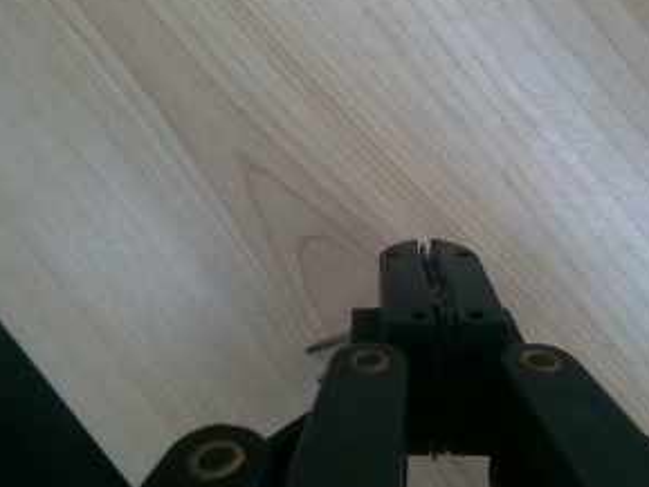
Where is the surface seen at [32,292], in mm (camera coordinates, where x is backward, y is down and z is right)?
(-173, 16, -95)

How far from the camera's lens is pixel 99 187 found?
6.49 inches

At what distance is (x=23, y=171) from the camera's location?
171mm

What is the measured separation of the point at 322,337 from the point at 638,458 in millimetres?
109

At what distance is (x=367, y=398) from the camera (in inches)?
2.49

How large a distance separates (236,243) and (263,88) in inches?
1.87

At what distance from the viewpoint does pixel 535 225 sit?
13.4 centimetres

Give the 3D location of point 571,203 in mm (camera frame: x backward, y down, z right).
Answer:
(-131, -12, 70)

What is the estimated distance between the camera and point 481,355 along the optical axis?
0.255 feet

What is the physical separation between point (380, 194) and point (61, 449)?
147 millimetres

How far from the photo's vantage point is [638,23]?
0.125 m

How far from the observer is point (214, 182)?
15.6cm

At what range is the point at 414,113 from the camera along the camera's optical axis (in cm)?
14.0

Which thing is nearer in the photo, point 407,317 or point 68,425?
point 407,317

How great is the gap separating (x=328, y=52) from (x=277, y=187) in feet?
0.139

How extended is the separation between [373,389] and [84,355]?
0.136m

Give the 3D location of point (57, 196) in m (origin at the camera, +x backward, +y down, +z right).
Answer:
(-0.169, -0.015, -0.085)

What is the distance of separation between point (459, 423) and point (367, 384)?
0.023 metres

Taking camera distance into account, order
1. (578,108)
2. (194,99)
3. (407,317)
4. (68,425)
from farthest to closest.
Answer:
1. (68,425)
2. (194,99)
3. (578,108)
4. (407,317)

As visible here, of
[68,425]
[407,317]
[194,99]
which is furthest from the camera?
[68,425]

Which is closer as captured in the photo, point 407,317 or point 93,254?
point 407,317

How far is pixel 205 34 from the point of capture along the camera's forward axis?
153mm
